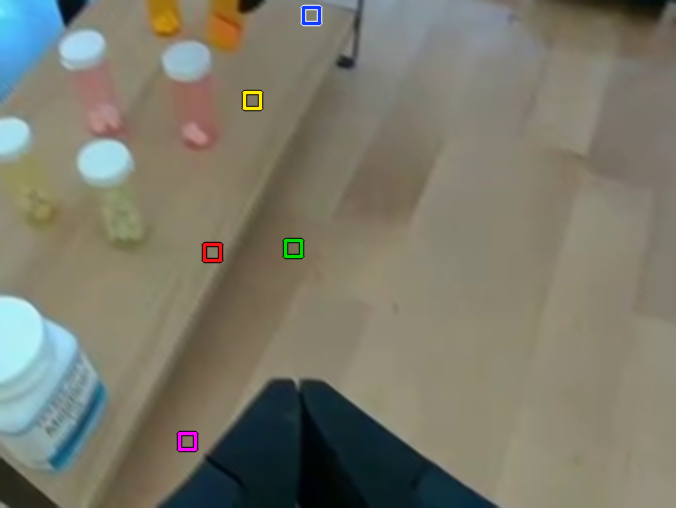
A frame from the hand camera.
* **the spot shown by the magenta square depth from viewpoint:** 0.346m
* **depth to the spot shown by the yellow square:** 0.455m
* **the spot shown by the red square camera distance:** 0.373m
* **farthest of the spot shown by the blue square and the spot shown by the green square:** The spot shown by the blue square
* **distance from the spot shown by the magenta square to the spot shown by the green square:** 0.147m
